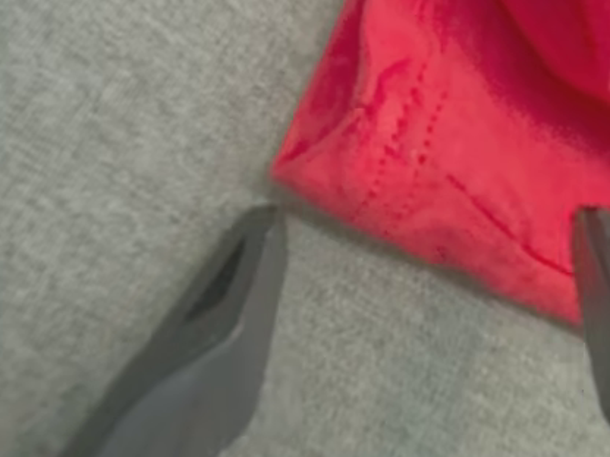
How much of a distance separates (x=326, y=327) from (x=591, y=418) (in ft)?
0.169

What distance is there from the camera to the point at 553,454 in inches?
4.51

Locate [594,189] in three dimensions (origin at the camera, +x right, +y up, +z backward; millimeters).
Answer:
(49, 7, -117)

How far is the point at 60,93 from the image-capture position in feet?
0.307

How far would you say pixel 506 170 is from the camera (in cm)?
10.9

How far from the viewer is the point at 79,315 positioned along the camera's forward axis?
9.2cm

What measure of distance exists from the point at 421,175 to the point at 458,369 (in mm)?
32

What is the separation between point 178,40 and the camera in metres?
0.100

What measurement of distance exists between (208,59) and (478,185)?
43 mm

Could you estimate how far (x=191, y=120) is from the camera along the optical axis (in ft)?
0.326

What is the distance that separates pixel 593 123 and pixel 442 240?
38mm

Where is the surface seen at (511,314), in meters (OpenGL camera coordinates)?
(0.034, -0.014, -0.115)

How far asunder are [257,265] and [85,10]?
0.040 meters

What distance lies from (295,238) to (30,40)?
0.043m

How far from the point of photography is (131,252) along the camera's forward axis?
95 mm

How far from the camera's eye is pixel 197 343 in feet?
0.271

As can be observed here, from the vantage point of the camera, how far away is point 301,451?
100mm

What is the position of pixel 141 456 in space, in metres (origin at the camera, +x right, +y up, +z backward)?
(-0.016, -0.022, -0.074)
